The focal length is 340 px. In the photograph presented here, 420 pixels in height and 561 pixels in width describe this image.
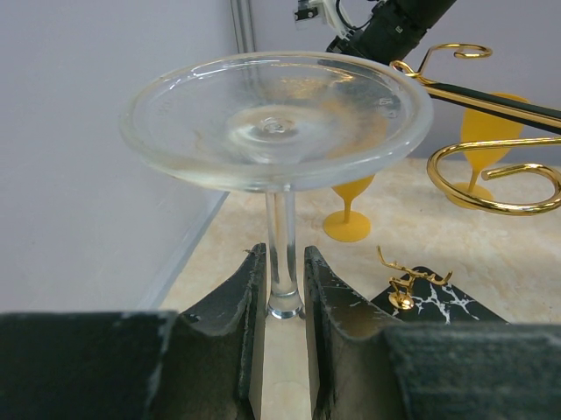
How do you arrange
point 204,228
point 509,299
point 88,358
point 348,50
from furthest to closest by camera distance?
point 204,228 → point 509,299 → point 348,50 → point 88,358

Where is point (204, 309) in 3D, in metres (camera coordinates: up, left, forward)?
(-0.024, 0.019, 0.081)

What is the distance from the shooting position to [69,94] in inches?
13.20

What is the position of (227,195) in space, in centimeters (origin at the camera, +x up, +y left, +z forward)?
(2.8, 10.8, 64.4)

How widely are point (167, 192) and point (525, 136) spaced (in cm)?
66.8

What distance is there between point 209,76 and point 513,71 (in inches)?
26.12

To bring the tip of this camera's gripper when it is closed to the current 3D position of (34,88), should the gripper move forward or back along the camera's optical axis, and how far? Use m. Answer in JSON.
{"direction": "forward", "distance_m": 0.152}

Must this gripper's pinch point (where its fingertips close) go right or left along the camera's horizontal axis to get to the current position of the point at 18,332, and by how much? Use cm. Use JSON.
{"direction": "left", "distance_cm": 2.8}

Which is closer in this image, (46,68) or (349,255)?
(46,68)

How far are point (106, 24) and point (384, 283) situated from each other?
0.45 metres

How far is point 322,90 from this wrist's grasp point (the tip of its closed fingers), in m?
0.07

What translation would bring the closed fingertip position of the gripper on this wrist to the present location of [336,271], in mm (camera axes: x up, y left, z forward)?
(-67, -71, 331)

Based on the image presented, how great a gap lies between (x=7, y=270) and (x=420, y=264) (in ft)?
1.54

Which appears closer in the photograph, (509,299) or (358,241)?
(509,299)

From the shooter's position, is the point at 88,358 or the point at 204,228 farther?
the point at 204,228

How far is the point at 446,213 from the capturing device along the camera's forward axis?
556 millimetres

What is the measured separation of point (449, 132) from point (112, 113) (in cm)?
62.4

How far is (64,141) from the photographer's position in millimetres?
335

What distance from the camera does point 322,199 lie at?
613 millimetres

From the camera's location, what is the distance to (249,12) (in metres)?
0.65

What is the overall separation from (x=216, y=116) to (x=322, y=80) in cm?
5.2

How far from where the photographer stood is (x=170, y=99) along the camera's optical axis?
142mm

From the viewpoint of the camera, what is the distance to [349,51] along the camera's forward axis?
1.220 ft

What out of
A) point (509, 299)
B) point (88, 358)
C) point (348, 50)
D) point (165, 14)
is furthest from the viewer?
point (165, 14)

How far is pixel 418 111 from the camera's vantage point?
12.6 centimetres

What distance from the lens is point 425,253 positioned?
494 millimetres

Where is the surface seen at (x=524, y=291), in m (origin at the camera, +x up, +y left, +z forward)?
(-0.103, -0.304, 0.429)
